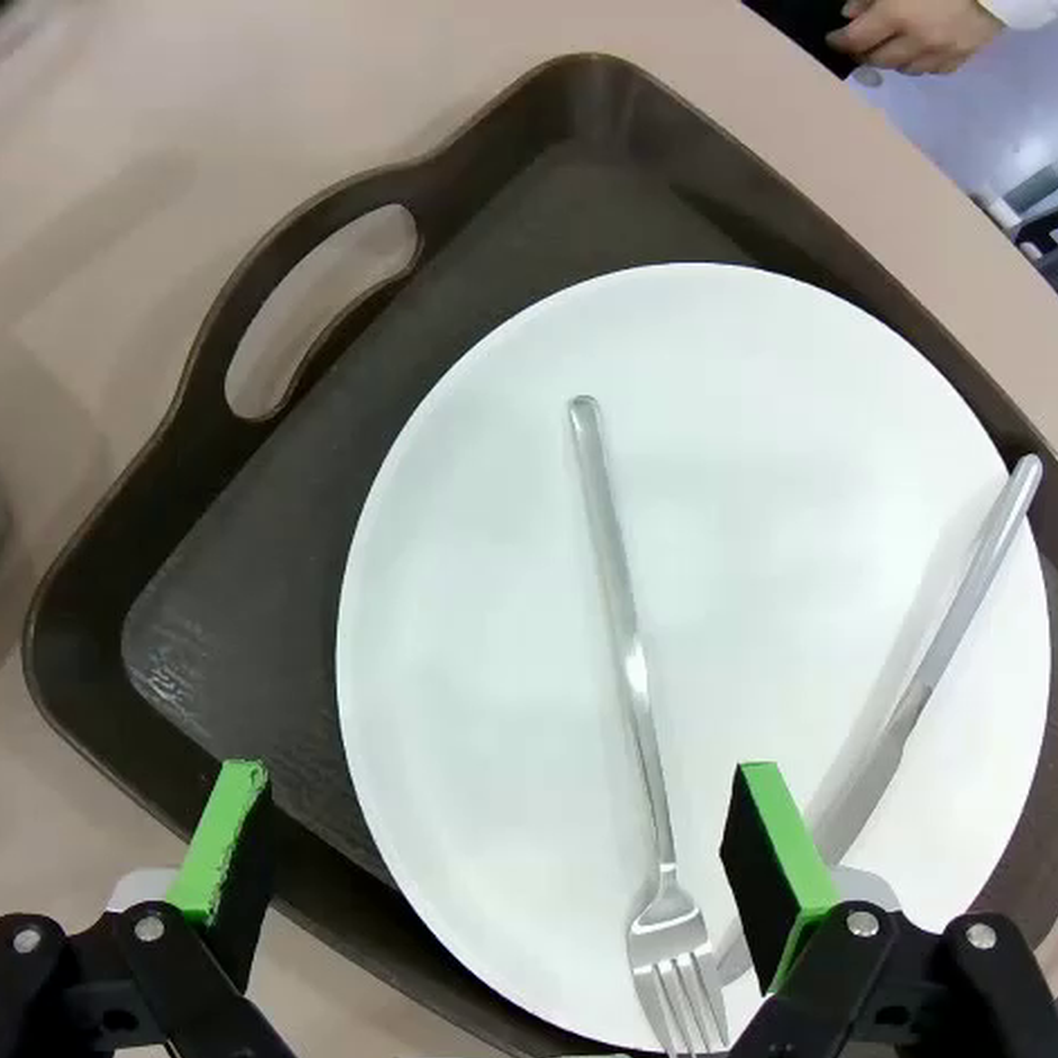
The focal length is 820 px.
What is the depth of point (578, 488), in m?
0.24
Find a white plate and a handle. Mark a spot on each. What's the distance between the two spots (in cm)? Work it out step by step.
White plate: at (807, 481), depth ≈ 26.0 cm
Handle: at (607, 540), depth ≈ 24.2 cm
Offset in the image plane ≈ 7.2 cm
Depth offset = 26.0 - 24.2 = 1.8 cm
Distance = √(offset in the image plane² + depth offset²) = √(7.2² + 1.8²) = 7.4 cm
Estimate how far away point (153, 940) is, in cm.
8.5
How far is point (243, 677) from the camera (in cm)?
22.8
